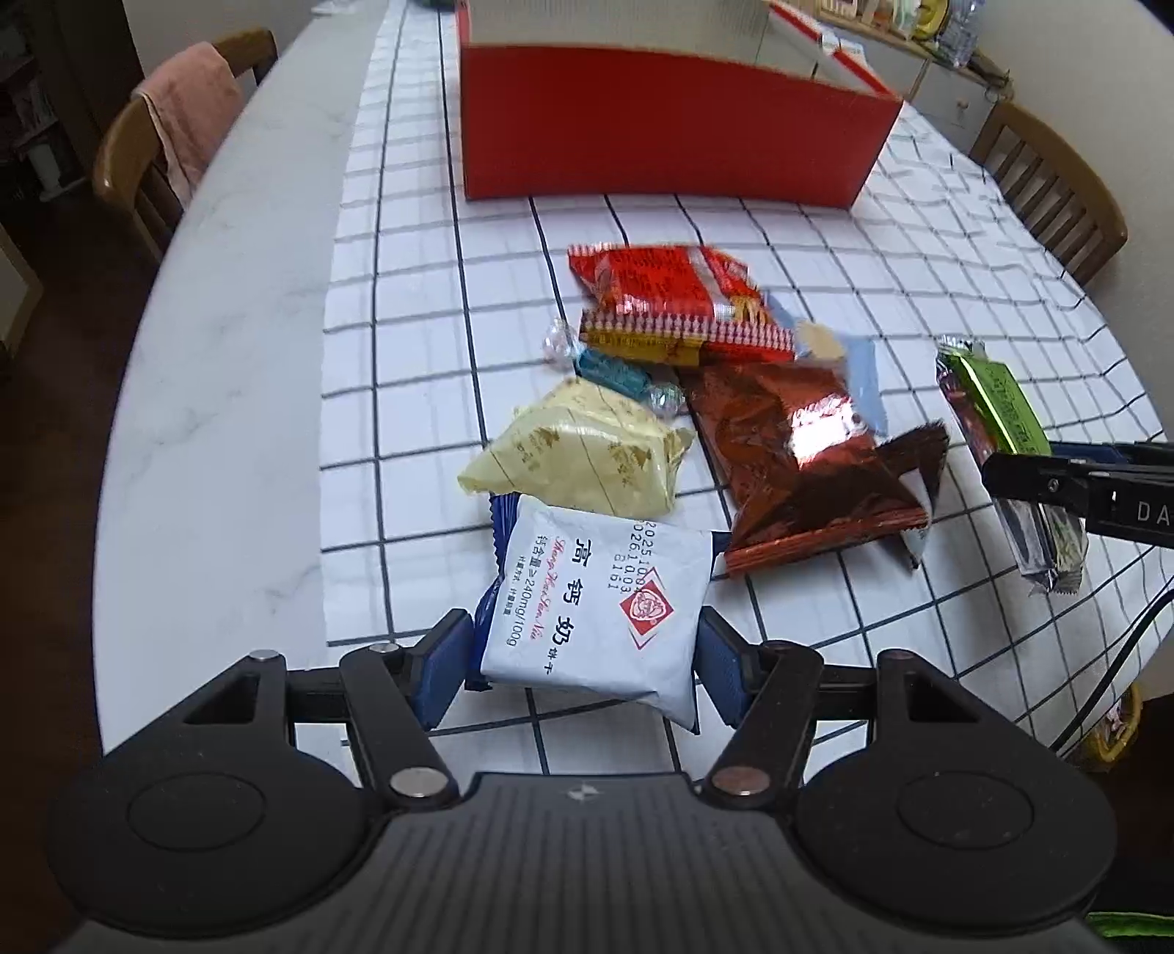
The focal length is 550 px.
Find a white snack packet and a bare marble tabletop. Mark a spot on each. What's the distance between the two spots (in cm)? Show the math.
White snack packet: pixel (594, 595), depth ~ 14.0 cm
Bare marble tabletop: pixel (219, 366), depth ~ 23.5 cm
Gap in the image plane ~ 21.1 cm
Depth gap = 23.5 - 14.0 = 9.5 cm
Distance = sqrt(gap in the image plane**2 + depth gap**2) = sqrt(21.1**2 + 9.5**2) = 23.1 cm
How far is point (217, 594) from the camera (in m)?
0.188
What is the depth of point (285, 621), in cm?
18.8
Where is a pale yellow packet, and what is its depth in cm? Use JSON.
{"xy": [587, 458], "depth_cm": 18.4}
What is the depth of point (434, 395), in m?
0.235
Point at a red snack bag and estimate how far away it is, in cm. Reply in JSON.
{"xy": [668, 301], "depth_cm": 22.0}
